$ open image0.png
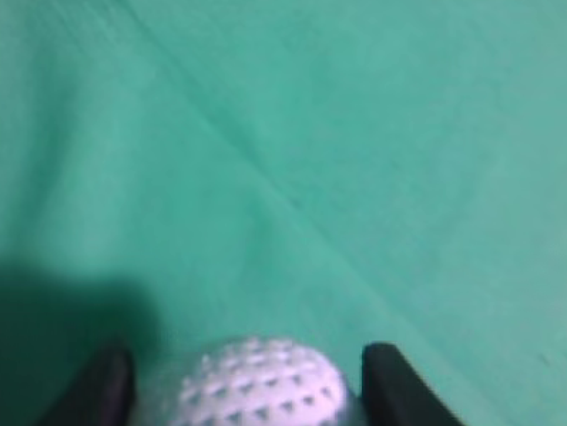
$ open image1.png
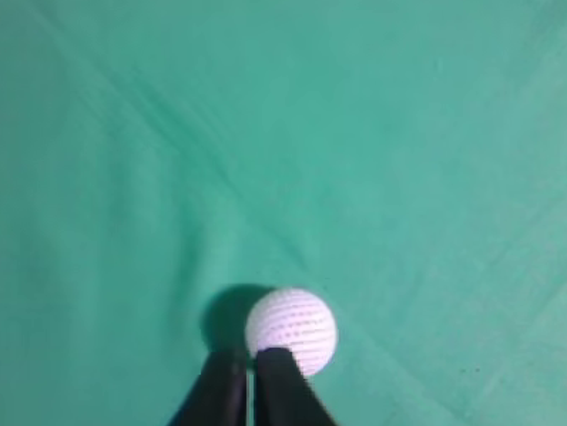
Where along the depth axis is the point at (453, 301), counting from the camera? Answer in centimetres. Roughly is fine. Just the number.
34
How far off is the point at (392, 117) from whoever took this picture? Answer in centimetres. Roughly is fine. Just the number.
36
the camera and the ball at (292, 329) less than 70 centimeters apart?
Yes
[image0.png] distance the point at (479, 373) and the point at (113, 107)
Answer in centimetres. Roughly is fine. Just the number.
12
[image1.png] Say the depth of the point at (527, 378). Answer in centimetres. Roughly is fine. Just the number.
34
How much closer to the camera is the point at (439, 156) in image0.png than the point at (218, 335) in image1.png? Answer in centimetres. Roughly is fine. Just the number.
15
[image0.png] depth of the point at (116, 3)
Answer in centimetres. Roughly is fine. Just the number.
20
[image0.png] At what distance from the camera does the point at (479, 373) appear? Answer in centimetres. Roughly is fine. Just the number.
19
